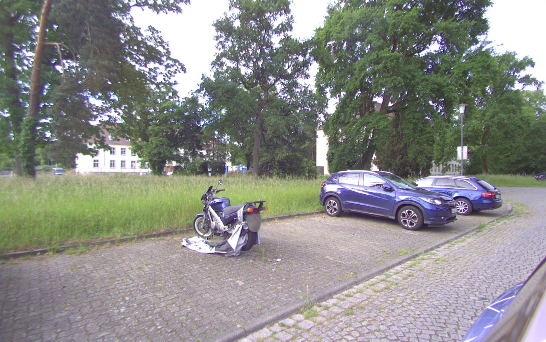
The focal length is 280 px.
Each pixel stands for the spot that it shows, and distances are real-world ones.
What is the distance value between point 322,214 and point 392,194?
2651 mm

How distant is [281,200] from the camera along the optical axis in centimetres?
993

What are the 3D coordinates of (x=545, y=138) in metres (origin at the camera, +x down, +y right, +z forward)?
(-5.96, 58.23, 59.42)

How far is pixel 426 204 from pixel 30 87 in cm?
2398

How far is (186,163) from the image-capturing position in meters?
48.6

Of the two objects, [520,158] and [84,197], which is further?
[520,158]

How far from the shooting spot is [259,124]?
27.0 m

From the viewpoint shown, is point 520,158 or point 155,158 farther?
point 520,158

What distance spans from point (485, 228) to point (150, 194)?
9.59 meters

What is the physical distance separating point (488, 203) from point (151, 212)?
1139 cm

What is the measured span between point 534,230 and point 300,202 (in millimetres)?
6721

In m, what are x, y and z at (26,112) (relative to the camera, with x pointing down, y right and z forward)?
(-3.61, -16.45, 19.14)

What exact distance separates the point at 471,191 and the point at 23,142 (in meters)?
26.1

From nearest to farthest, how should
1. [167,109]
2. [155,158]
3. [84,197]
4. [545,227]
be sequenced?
[84,197], [545,227], [155,158], [167,109]

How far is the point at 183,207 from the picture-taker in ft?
24.8

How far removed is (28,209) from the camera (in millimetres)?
5895

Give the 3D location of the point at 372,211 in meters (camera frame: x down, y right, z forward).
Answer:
(1.30, 3.19, 8.75)

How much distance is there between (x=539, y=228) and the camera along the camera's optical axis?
8.04 metres

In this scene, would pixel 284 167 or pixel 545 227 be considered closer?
pixel 545 227

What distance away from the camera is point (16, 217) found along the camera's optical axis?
5454mm

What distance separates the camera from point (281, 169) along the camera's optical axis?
114 feet

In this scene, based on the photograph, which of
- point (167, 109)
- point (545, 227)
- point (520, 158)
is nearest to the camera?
point (545, 227)

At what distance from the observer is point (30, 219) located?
571cm
